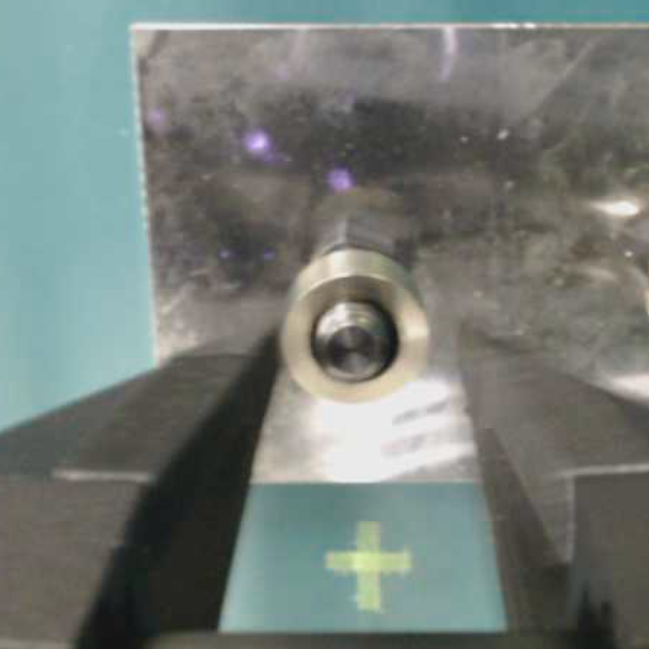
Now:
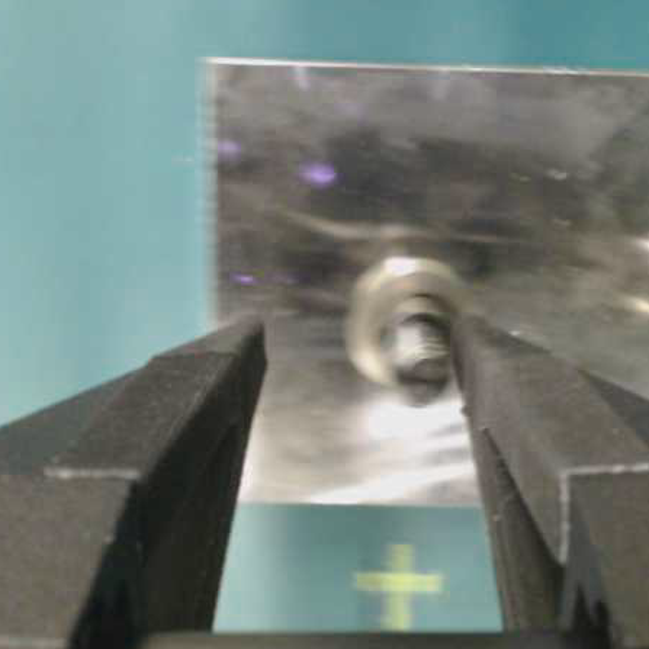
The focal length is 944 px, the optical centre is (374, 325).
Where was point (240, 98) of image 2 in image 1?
[166, 63]
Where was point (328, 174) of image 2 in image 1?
[262, 141]
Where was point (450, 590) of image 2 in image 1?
[417, 567]
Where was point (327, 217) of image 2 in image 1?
[263, 186]
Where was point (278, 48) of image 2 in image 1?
[211, 13]
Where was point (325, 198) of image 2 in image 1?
[261, 166]
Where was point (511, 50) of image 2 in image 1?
[454, 7]
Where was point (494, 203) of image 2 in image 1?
[436, 166]
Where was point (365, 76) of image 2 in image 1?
[295, 36]
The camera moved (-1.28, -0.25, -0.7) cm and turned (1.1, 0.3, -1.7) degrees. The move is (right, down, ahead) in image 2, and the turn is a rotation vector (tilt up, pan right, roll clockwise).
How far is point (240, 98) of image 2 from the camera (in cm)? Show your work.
Match in image 1: (166, 63)
Lens distortion: small
With the camera's turn undone = (166, 63) rotated by (-1.1, -0.3, 1.7) degrees = (169, 76)
Shift in x = 169 - 240 = -71 px
Pixels from centre = 169 - 374 = -205 px
Depth = (focal length · move right - pixels from centre · move ahead) / shift = (944 · (-1.28) - (-205) · (-0.7)) / (-71) = (-1208.32 - 143.5) / (-71) = -1351.82 / (-71) = 19.0 cm
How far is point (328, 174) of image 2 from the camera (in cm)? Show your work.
Match in image 1: (262, 141)
Lens distortion: small
With the camera's turn undone = (262, 141) rotated by (-1.1, -0.3, 1.7) degrees = (263, 156)
Shift in x = 263 - 328 = -65 px
Pixels from centre = 263 - 374 = -111 px
Depth = (focal length · move right - pixels from centre · move ahead) / shift = (944 · (-1.28) - (-111) · (-0.7)) / (-65) = (-1208.32 - 77.7) / (-65) = -1286.02 / (-65) = 19.8 cm
